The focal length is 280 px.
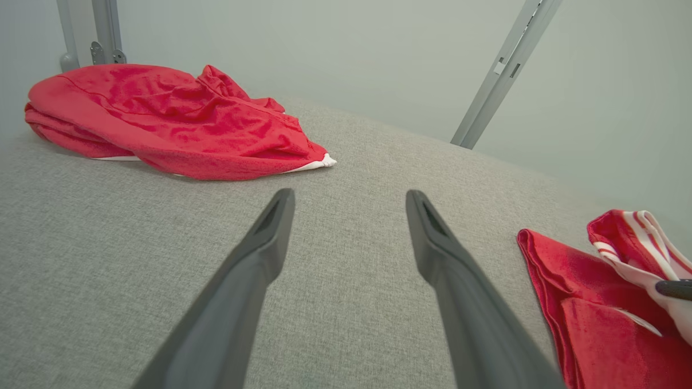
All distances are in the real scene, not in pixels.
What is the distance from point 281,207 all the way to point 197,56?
2.720 ft

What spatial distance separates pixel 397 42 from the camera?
667mm

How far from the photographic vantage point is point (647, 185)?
0.814 metres

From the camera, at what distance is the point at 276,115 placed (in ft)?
1.057

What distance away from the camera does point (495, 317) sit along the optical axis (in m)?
0.063

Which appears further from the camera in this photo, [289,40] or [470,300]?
[289,40]

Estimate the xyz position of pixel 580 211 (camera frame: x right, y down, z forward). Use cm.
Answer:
(33.4, 2.4, 39.9)

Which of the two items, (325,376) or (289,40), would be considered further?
(289,40)

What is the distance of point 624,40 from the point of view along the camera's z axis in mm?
616

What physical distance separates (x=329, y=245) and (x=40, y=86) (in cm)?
31.2

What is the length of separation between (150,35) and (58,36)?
19.7 centimetres

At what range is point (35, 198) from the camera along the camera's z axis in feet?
0.625

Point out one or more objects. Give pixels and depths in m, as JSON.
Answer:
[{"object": "garment", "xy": [590, 330], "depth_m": 0.209}]

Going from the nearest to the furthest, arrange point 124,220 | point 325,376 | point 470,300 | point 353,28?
point 470,300 → point 325,376 → point 124,220 → point 353,28

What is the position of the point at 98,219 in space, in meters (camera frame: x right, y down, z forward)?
(-0.178, 0.018, 0.192)

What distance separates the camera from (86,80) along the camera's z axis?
10.66 inches

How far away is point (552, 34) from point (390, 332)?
78.3cm

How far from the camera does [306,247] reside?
221 mm
